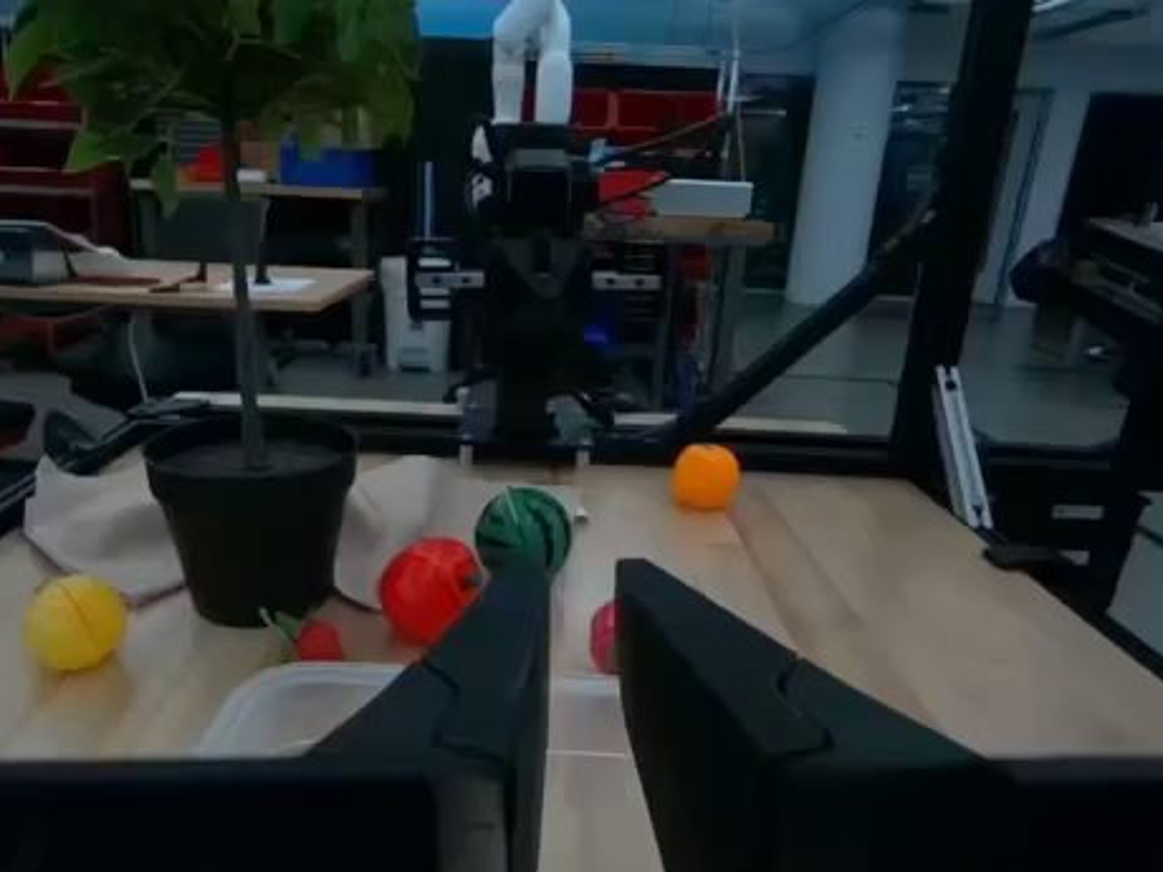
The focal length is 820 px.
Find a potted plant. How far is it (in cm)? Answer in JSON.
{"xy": [286, 66], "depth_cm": 38.7}
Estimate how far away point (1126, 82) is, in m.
4.711
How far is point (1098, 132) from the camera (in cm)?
479.6
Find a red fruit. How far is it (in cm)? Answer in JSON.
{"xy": [319, 630], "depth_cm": 42.1}
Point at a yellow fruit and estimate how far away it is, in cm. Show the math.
Position in the image: (79, 607)
Edge pixels: (74, 577), (74, 668)
Apparent size = 668 - 577 = 91 px
Real size ~ 4.6 cm
Depth = focal length * real size / apparent size = 820 * 4.6 / 91 = 41.5 cm
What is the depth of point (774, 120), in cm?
496.0
